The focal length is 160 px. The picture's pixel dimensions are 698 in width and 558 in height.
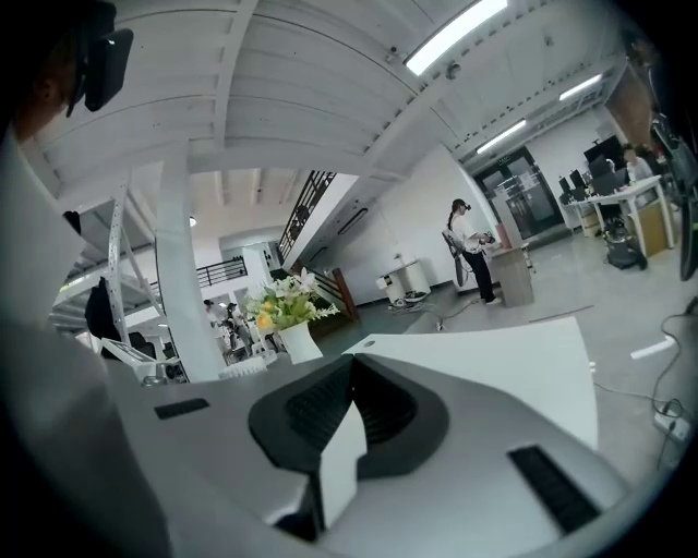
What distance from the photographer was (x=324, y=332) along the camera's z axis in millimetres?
3420

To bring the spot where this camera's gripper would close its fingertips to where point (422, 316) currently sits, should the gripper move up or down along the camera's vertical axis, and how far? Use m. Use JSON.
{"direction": "down", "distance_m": 0.524}

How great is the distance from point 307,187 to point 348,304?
11.139 feet

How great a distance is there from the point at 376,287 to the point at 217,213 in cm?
638.9

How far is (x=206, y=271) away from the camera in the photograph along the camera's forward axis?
186.69 inches

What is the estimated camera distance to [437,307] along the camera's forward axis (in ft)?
7.711

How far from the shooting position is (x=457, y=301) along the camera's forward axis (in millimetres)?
2736

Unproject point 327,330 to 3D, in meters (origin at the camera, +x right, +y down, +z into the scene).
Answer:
(-0.595, 1.212, 3.488)

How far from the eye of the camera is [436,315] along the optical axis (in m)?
2.252

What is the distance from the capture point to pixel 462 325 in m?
1.891

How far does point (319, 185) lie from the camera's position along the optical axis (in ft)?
12.305

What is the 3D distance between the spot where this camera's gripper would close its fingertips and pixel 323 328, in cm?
360.9

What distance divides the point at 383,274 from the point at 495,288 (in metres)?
2.606

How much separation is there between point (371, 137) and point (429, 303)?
2.752 metres

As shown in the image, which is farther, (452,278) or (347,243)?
(347,243)

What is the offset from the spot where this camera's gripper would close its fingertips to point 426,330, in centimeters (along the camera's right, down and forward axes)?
(99.3, 70.2, 198.3)

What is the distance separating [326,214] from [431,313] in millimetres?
2824

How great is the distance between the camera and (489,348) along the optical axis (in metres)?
0.317

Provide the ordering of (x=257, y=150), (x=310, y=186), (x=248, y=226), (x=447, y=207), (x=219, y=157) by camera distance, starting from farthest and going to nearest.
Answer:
1. (x=248, y=226)
2. (x=310, y=186)
3. (x=447, y=207)
4. (x=257, y=150)
5. (x=219, y=157)

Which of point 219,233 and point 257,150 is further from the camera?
point 219,233

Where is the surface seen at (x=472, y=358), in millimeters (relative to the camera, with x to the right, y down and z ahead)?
(282, 198, 321)

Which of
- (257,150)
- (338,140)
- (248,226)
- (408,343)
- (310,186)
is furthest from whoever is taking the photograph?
(248,226)

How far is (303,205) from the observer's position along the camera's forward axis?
462.0cm

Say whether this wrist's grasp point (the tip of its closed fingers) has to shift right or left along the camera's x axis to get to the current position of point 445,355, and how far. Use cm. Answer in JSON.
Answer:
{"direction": "right", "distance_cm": 25.2}

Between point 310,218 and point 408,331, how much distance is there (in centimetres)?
348.5

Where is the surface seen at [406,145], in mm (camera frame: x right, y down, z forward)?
(879, -2235, 2323)

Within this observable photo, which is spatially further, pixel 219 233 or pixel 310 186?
pixel 219 233
